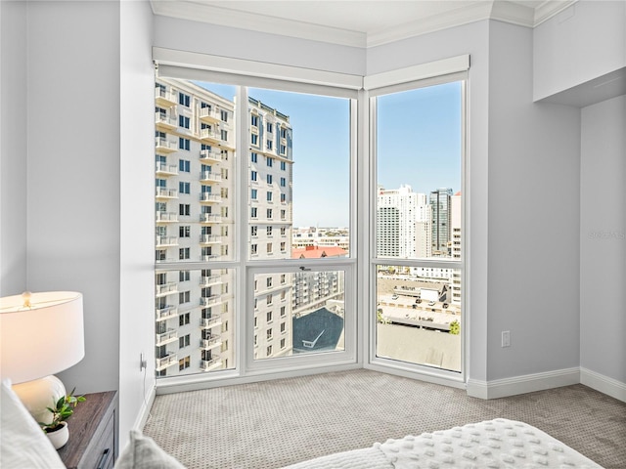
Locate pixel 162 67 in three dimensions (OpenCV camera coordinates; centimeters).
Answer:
(-106, -117, 294)

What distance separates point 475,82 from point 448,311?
5.50 feet

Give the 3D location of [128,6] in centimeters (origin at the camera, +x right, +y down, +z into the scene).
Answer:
(-93, -115, 210)

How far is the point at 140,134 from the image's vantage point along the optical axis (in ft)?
8.02

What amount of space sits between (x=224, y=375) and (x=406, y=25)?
2954mm

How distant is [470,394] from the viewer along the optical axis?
2.93 meters

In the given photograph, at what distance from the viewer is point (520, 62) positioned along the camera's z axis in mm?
2969

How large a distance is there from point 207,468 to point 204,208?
1.71 metres

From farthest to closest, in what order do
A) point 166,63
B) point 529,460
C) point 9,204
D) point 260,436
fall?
1. point 166,63
2. point 260,436
3. point 9,204
4. point 529,460

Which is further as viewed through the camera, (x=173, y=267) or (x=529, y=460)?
(x=173, y=267)

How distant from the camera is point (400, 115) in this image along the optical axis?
3.32m

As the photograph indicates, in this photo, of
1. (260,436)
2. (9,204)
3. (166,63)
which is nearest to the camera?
(9,204)

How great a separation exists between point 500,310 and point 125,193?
8.28 ft

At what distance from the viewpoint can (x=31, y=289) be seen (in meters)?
1.82

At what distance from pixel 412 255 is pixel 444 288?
352 mm

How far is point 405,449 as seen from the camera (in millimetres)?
1273

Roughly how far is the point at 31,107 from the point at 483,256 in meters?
2.75

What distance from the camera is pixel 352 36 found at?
327 cm

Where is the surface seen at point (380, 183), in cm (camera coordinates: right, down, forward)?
(54, -42, 340)

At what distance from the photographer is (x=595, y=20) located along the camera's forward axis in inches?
101

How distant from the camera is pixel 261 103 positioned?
128 inches

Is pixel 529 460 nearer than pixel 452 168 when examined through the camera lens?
Yes

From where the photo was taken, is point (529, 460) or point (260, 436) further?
point (260, 436)
